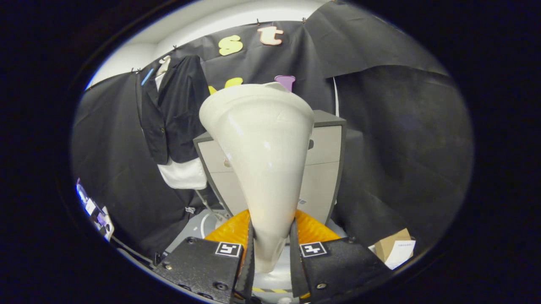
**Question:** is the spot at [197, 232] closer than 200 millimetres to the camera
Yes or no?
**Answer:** No

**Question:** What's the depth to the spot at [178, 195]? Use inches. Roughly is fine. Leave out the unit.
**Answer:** 15

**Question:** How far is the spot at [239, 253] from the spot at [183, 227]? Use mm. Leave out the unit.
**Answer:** 436

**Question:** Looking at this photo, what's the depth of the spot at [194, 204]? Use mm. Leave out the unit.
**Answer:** 397

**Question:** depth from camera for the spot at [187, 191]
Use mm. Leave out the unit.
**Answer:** 384

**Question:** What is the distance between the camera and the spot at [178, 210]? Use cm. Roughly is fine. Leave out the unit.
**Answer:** 35

